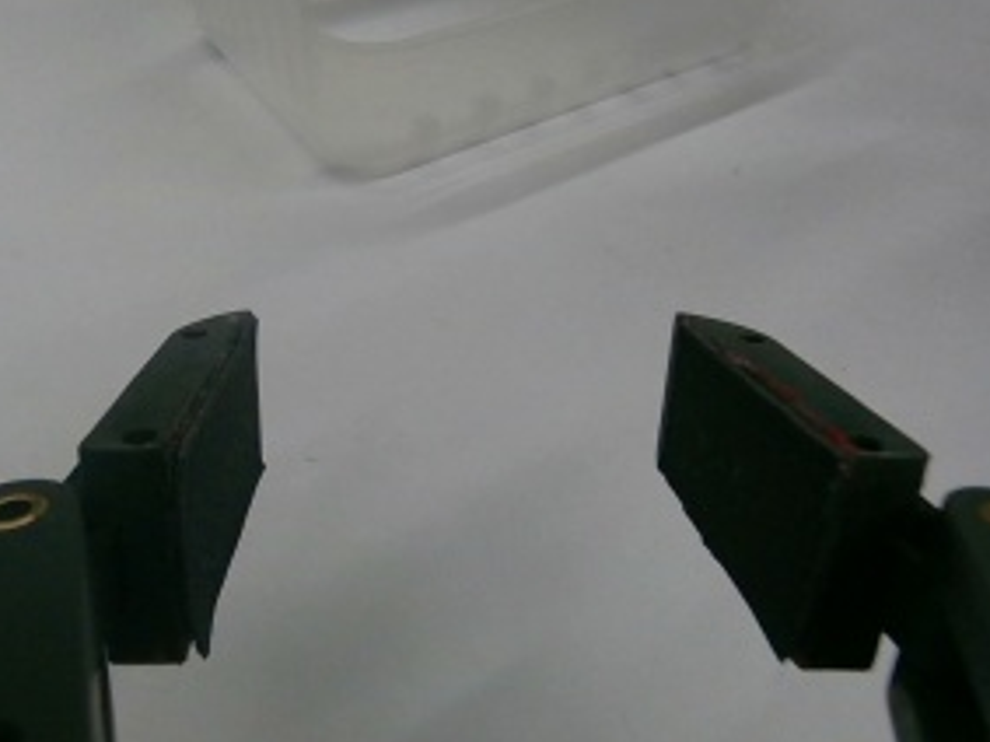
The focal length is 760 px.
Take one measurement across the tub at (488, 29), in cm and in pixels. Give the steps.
Real span ≈ 22.2 cm
Opposite edges: (208, 40), (750, 40)
Span in the image = 750 - 208 = 542 px
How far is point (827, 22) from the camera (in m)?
0.351
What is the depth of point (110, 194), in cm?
24.6
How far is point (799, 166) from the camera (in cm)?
27.2
